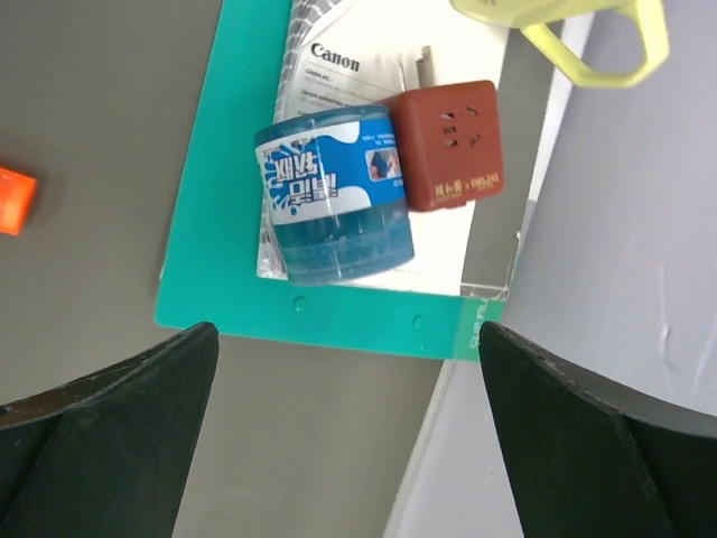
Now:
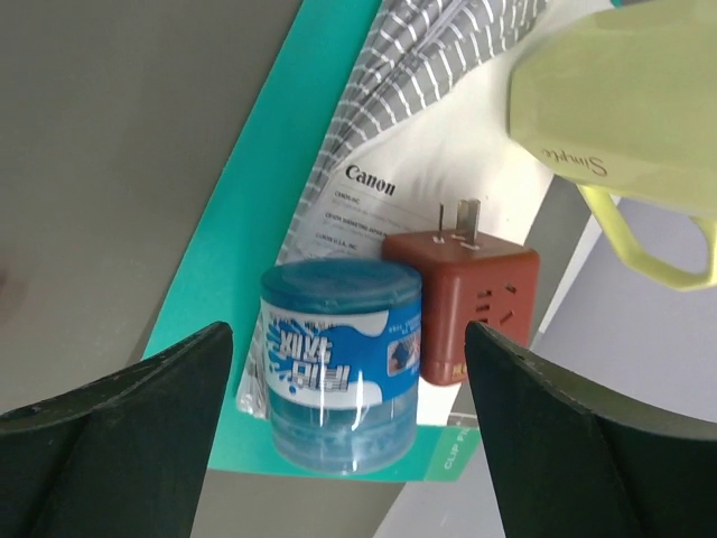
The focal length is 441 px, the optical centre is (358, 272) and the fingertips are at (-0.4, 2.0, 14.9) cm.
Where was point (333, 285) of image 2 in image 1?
[311, 116]
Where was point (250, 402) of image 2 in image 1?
[268, 265]
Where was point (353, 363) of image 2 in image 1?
[338, 170]
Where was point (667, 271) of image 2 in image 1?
[613, 75]
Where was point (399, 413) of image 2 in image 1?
[390, 221]
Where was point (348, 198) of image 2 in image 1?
[319, 76]
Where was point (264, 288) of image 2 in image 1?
[257, 136]
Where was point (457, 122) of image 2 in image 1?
out of view
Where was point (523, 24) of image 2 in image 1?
out of view
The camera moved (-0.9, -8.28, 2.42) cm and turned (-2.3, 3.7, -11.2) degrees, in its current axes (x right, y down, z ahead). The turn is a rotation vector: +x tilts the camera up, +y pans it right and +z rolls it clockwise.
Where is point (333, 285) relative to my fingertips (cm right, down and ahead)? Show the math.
Match in image 1: (311, 116)
Lens distortion: small
Without the rotation = (311, 116) rotated by (2.3, -3.7, 11.2) degrees = (315, 86)
Shift in y = 86 - 285 = -199 px
Pixels from centre = 86 - 272 = -186 px
Depth = (focal length × move down - pixels from centre × move ahead) / shift = (441 × (-8.28) - (-186) × 2.42) / (-199) = (-3651.48 - (-450.12)) / (-199) = -3201.36 / (-199) = 16.1 cm
Right of the camera = (x - centre x) × depth / focal length = (333 - 358) × 16.1 / 441 = -0.9 cm
Down from the camera = (y - centre y) × depth / focal length = (285 - 272) × 16.1 / 441 = 0.5 cm
Offset = (right, down, depth) - fingertips = (-0.9, 0.5, 16.1) - (-0.4, 2.0, 14.9) = (-0.5, -1.5, 1.2) cm
Would closing now pinch that exact spot? no
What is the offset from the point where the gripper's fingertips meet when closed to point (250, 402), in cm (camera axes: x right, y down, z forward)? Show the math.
Match in image 1: (268, 265)
Lens distortion: small
Without the rotation = (268, 265) rotated by (2.3, -3.7, 11.2) degrees = (243, 227)
Shift in y = 227 - 402 = -175 px
Pixels from centre = 227 - 272 = -45 px
Depth = (focal length × move down - pixels from centre × move ahead) / shift = (441 × (-8.28) - (-45) × 2.42) / (-175) = (-3651.48 - (-108.9)) / (-175) = -3542.58 / (-175) = 20.2 cm
Right of the camera = (x - centre x) × depth / focal length = (250 - 358) × 20.2 / 441 = -4.9 cm
Down from the camera = (y - centre y) × depth / focal length = (402 - 272) × 20.2 / 441 = 6.0 cm
Offset = (right, down, depth) - fingertips = (-4.9, 6.0, 20.2) - (-0.4, 2.0, 14.9) = (-4.5, 4.0, 5.3) cm
Would closing now pinch that exact spot? no
